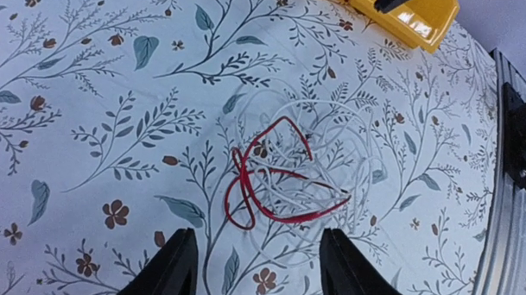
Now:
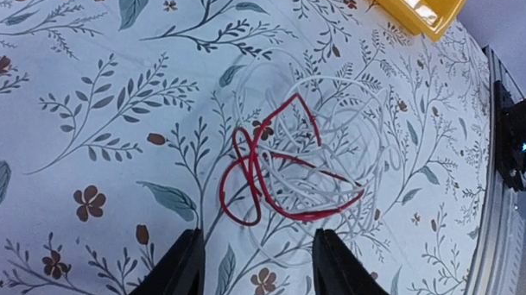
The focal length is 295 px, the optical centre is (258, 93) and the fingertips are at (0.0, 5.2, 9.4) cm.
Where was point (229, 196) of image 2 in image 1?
[233, 206]
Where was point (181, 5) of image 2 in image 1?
[187, 44]
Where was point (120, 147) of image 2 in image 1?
[140, 168]
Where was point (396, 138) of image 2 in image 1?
[393, 149]
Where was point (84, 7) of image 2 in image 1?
[104, 51]
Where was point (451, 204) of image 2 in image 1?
[453, 209]
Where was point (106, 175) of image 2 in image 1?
[129, 191]
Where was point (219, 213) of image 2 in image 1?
[225, 221]
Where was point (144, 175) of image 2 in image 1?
[161, 190]
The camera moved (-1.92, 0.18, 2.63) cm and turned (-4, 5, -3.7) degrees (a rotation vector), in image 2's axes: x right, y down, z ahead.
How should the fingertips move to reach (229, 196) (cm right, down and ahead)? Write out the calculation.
Match in image 1: (233, 206)
Lens distortion: small
Corrected for the turn = (233, 206) rotated by (4, -5, 3.7) degrees = (201, 182)
Disparity in x = 201 - 229 = -28 px
Pixels from centre = 201 - 258 = -57 px
Depth = (focal length * move right - pixels from centre * move ahead) / disparity = (295 * (-1.92) - (-57) * 2.63) / (-28) = (-566.4 - (-149.91)) / (-28) = -416.49 / (-28) = 14.9 cm
Right of the camera ~ -1.5 cm
Down from the camera ~ 5.4 cm
Offset = (right, down, depth) - fingertips = (-1.5, 5.4, 14.9) - (0.0, 5.2, 9.4) = (-1.5, 0.2, 5.5) cm
Would closing now pinch that exact spot? no
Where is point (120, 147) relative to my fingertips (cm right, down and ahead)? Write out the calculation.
Match in image 1: (140, 168)
Lens distortion: significant, but it mostly cancels in the depth
Corrected for the turn = (140, 168) rotated by (4, -5, 3.7) degrees = (107, 140)
Disparity in x = 107 - 120 = -13 px
Pixels from centre = 107 - 258 = -151 px
Depth = (focal length * move right - pixels from centre * move ahead) / disparity = (295 * (-1.92) - (-151) * 2.63) / (-13) = (-566.4 - (-397.13)) / (-13) = -169.27 / (-13) = 13.0 cm
Right of the camera ~ -6.6 cm
Down from the camera ~ 2.6 cm
Offset = (right, down, depth) - fingertips = (-6.6, 2.6, 13.0) - (0.0, 5.2, 9.4) = (-6.6, -2.6, 3.6) cm
Would closing now pinch that exact spot? no
